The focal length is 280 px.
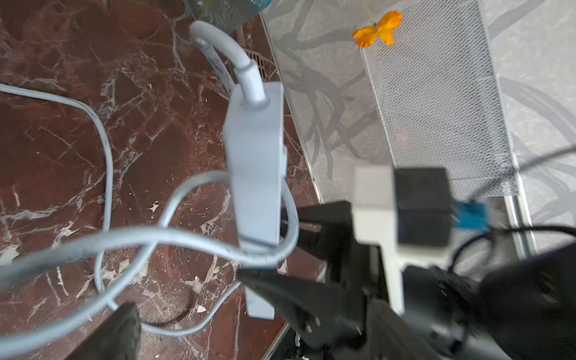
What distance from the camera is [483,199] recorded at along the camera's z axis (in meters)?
0.64

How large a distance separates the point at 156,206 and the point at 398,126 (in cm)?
52.8

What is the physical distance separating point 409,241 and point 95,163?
342mm

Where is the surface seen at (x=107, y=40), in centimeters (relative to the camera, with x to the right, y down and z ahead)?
(-24.5, -17.6, 33.6)

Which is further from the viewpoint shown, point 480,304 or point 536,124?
point 536,124

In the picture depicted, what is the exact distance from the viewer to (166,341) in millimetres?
367

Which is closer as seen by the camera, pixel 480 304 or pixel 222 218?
pixel 480 304

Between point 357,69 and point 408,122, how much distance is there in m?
0.16

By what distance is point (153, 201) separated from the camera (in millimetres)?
370

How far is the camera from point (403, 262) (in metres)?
0.17

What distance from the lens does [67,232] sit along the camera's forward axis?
0.28 meters

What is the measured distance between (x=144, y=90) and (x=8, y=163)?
0.18 m

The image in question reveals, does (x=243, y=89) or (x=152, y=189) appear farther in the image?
(x=152, y=189)

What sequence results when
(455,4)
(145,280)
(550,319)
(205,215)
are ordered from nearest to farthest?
1. (550,319)
2. (145,280)
3. (205,215)
4. (455,4)

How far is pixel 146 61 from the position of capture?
38.0 cm

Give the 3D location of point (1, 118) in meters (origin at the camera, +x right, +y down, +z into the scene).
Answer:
(-0.293, -0.058, 0.244)

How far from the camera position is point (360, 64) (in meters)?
0.66

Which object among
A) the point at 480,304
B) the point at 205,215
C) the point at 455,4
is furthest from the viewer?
the point at 455,4

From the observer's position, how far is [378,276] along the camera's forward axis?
0.665 feet

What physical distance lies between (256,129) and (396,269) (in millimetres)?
110

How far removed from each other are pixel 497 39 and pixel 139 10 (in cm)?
61.6

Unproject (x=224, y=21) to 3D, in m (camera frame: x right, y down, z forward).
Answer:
(-0.116, -0.267, 0.472)

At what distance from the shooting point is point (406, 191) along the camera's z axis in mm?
146
